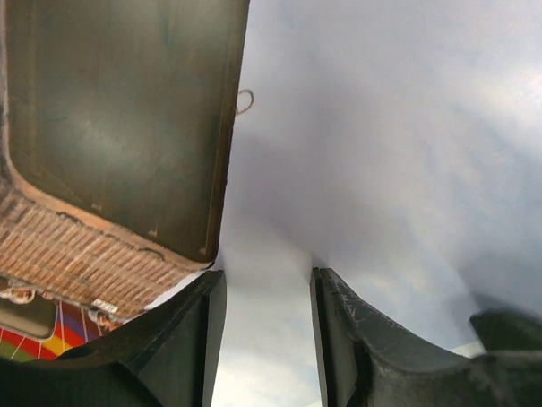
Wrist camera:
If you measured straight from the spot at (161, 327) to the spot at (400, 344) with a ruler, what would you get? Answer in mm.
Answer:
52
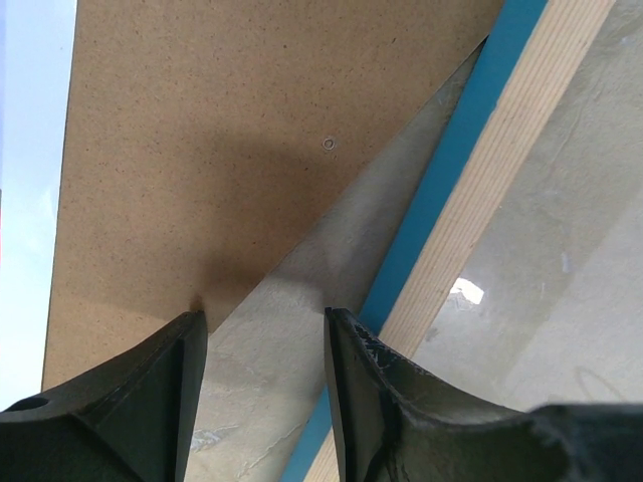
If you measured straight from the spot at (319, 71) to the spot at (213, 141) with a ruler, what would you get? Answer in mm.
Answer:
35
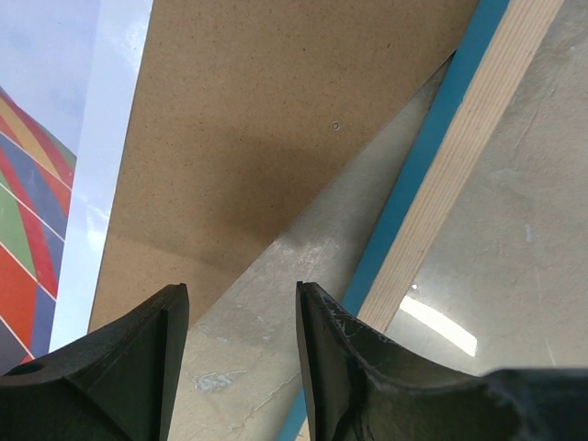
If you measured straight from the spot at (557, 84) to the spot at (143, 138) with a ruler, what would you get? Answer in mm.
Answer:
152
